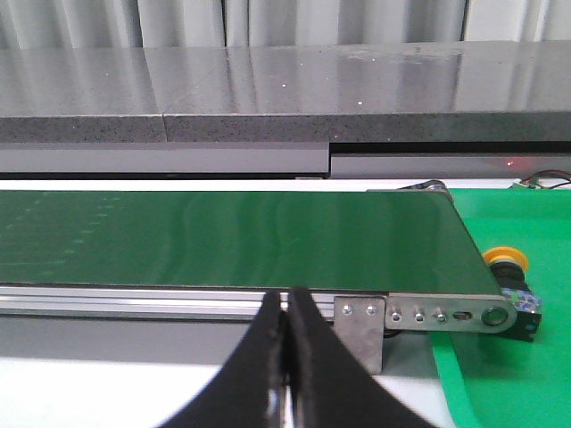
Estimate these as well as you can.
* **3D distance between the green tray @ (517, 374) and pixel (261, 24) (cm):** 103.6
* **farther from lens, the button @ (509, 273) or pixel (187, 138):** pixel (187, 138)
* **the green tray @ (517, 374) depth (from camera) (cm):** 31.3
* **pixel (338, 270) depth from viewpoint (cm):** 31.6
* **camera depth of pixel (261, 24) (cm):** 114.0
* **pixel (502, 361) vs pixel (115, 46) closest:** pixel (502, 361)
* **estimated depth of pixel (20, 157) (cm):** 63.3
